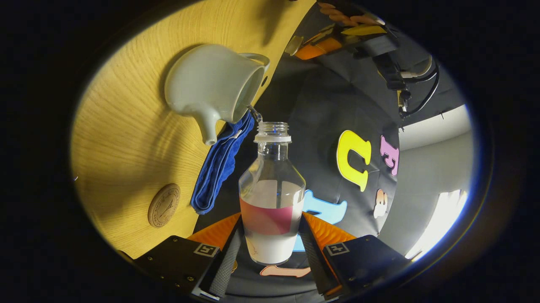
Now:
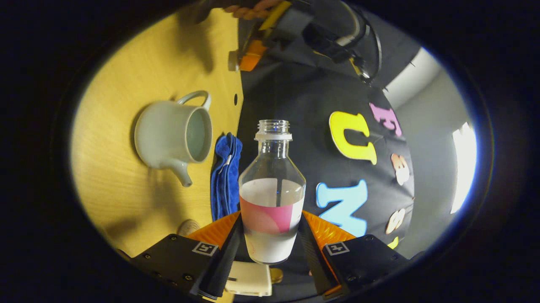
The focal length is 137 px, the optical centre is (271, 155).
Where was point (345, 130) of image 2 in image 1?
[350, 151]
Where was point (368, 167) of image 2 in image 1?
[355, 191]
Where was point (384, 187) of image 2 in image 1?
[359, 214]
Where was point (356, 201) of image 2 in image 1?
[332, 217]
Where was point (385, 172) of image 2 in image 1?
[367, 202]
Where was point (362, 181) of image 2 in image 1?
[344, 202]
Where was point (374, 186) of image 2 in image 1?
[352, 210]
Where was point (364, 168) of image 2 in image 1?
[351, 191]
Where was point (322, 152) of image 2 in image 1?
[322, 162]
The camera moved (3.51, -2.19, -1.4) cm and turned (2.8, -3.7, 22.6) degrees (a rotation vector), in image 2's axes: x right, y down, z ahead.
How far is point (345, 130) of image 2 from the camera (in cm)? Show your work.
Match in image 1: (350, 151)
Lens distortion: too large to triangulate
Depth ≈ 66.1 cm
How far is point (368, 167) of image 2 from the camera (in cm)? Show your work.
Match in image 1: (355, 191)
Lens distortion: too large to triangulate
Depth ≈ 60.8 cm
